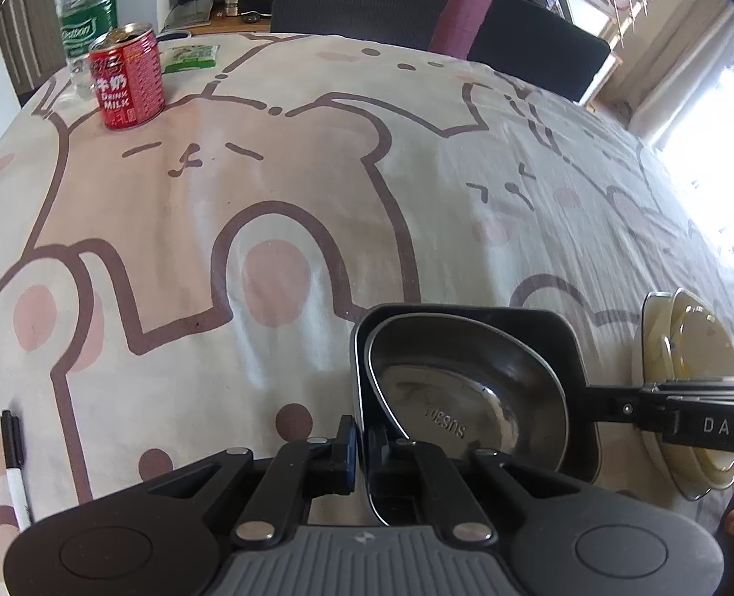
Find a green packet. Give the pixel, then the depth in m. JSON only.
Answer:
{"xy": [190, 57], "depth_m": 0.326}

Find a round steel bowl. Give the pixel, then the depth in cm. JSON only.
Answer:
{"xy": [468, 388], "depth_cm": 18.6}

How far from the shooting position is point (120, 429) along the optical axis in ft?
0.51

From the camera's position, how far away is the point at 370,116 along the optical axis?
1.055ft

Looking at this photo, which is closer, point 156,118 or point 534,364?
point 534,364

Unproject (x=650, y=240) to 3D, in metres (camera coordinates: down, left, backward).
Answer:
(-0.086, -0.364, -0.365)

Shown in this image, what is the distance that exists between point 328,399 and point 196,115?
27.4 centimetres

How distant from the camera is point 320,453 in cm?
9.7

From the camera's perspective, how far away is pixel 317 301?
21.8cm

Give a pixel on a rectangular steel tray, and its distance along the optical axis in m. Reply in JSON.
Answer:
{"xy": [551, 335], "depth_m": 0.186}

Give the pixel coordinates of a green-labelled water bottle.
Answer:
(82, 22)

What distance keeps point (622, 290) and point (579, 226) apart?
0.08m

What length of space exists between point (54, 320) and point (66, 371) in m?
0.04

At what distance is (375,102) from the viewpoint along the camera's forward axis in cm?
33.6

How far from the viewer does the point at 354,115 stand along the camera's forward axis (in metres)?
0.32

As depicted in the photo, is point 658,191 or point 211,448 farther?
point 658,191

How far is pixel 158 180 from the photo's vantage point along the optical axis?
236 mm

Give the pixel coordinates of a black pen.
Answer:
(13, 464)

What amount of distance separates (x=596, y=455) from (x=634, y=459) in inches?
4.92

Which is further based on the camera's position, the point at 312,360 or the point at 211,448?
the point at 312,360

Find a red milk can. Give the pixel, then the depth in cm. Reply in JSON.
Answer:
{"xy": [126, 77], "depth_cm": 21.5}

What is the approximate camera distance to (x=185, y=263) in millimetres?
210

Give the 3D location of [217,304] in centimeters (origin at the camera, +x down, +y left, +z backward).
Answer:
(0.2, 8.7, -20.3)
